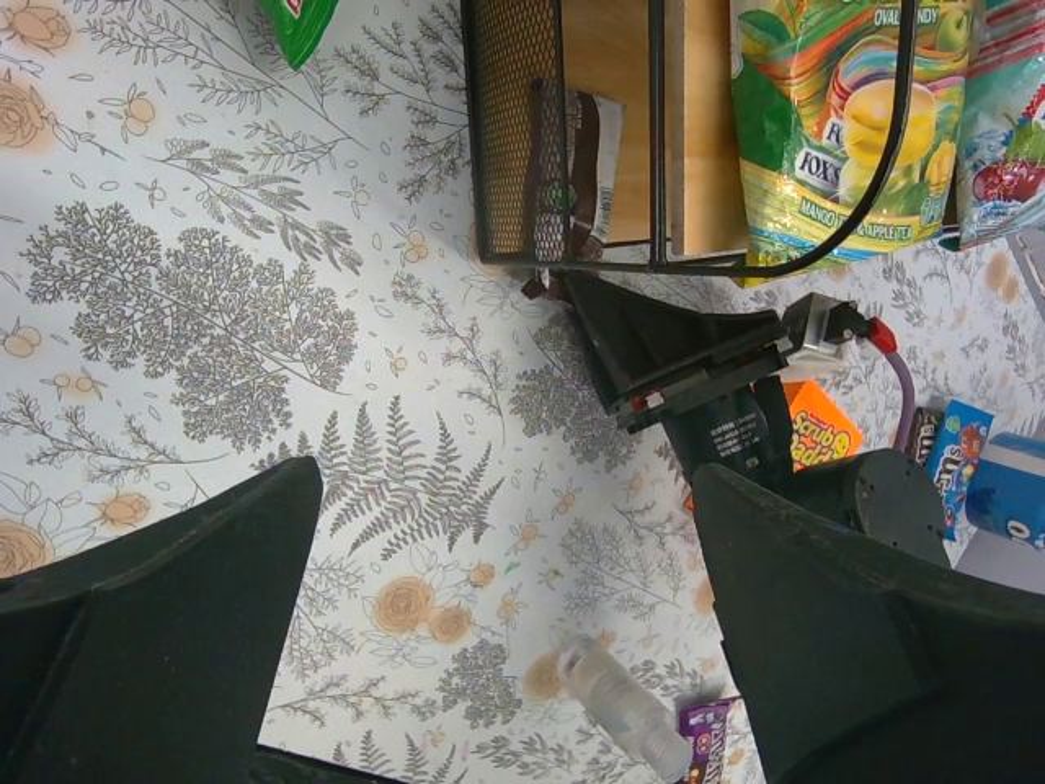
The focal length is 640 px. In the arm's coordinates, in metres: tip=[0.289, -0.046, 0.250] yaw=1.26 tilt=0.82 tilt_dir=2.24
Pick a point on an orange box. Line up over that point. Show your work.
Orange box: at (825, 436)
Where the gripper would land: (291, 347)
Gap right in the image ≈ 0.399 m
Gap up in the image ≈ -0.097 m
Image right, in the arm's axes = (cos(yaw), sin(yaw)) = (cos(1.26), sin(1.26)) = (0.306, 0.952)
Image up, in the arm's axes = (-sin(yaw), cos(yaw)) = (-0.952, 0.306)
Move = gap right × image right + gap up × image up = 0.399 × (0.306, 0.952) + (-0.097) × (-0.952, 0.306) = (0.214, 0.350) m
Target = tip + move = (0.289, -0.046) + (0.214, 0.350) = (0.503, 0.304) m
Length of the move = √(0.214² + 0.350²) = 0.410 m
Lined up before moving (within 0.02 m)? 0.410 ≥ 0.02, so no
